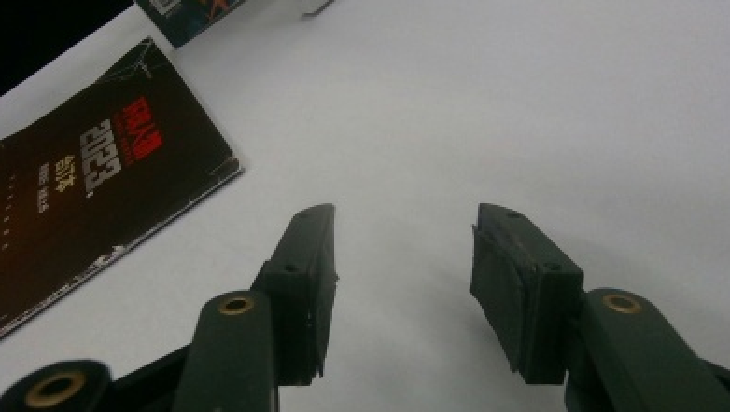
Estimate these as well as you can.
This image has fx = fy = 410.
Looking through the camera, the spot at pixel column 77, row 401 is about 0.050 m away.
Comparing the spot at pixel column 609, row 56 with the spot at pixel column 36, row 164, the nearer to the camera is the spot at pixel column 609, row 56.
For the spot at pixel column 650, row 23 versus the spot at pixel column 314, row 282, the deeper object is the spot at pixel column 650, row 23.
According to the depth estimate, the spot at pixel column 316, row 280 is 0.077 m from the camera.
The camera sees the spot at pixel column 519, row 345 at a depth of 0.075 m.
